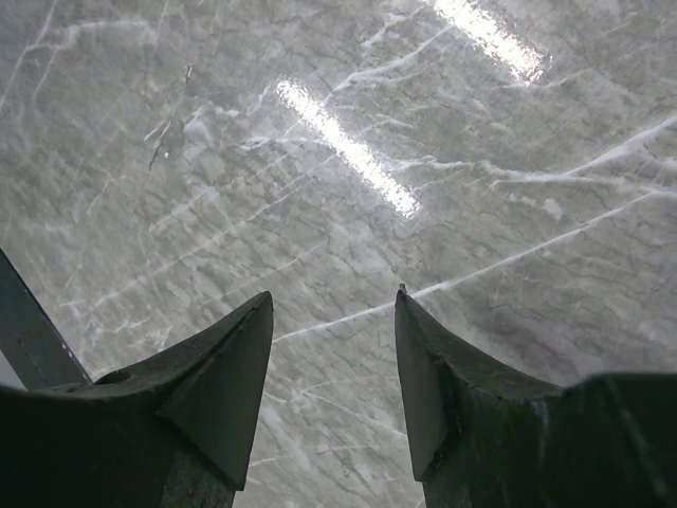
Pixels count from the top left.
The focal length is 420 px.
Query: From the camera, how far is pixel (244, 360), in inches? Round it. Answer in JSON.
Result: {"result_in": 4}
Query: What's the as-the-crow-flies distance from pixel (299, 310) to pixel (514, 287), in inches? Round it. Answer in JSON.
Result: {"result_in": 5}
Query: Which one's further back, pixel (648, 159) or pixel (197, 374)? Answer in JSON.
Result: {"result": "pixel (648, 159)"}
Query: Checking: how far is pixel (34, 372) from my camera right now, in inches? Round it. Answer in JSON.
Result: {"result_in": 17}
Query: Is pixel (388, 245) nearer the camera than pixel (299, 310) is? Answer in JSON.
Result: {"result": true}
